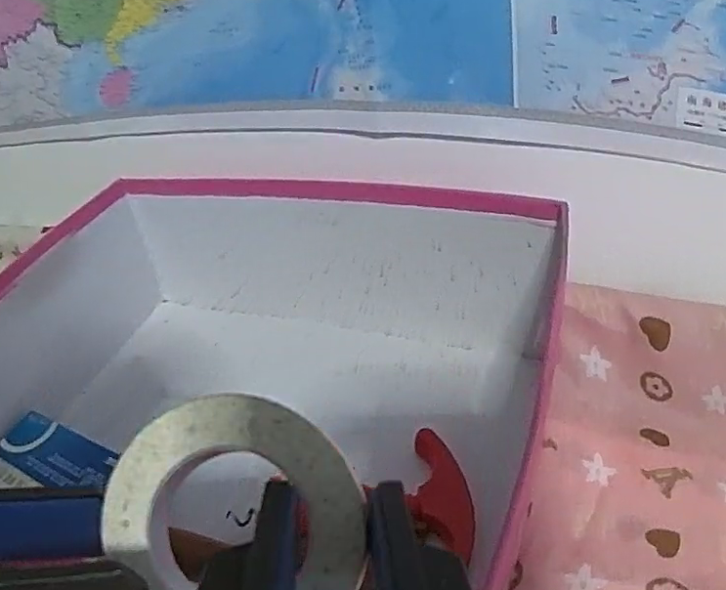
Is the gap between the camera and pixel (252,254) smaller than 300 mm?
no
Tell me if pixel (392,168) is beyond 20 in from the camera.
no
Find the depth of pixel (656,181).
roughly 29.5 cm
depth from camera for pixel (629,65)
roughly 26.9 cm
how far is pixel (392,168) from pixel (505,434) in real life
roughly 16.7 cm
